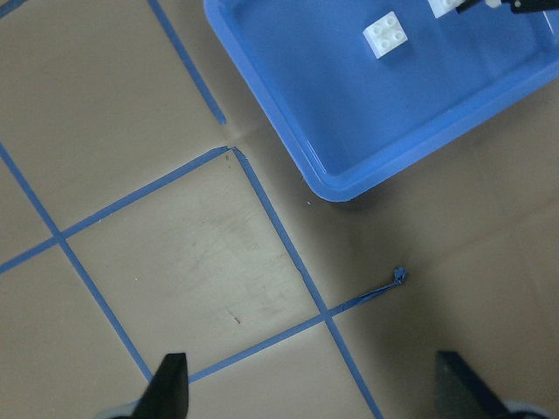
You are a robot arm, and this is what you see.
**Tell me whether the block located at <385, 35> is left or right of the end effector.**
right

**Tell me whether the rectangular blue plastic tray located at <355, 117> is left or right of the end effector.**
right

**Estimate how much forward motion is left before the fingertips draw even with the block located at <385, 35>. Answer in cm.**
approximately 28.6 centimetres

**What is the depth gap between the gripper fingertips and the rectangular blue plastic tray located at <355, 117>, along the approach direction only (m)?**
approximately 0.312 metres

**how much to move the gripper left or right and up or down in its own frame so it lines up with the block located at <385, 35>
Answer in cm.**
9.3 centimetres right, 20.9 centimetres up

